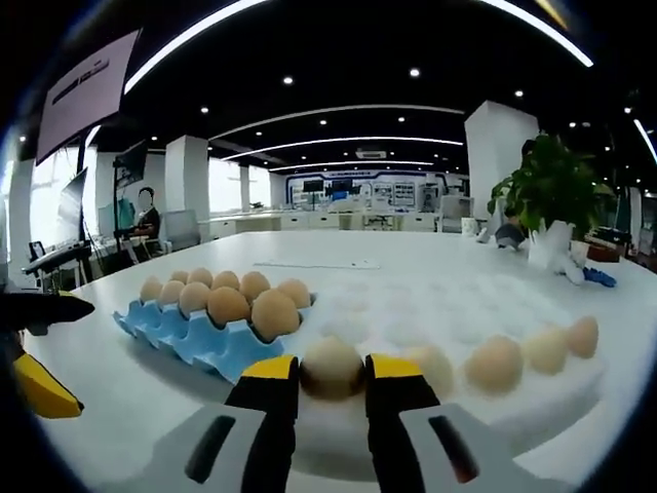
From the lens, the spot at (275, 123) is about 161 inches away.
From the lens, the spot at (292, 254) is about 24 inches away.
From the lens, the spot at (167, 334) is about 6 inches away.
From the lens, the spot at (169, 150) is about 128 inches away.
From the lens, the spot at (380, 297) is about 9 inches away.
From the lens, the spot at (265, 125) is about 161 inches away.
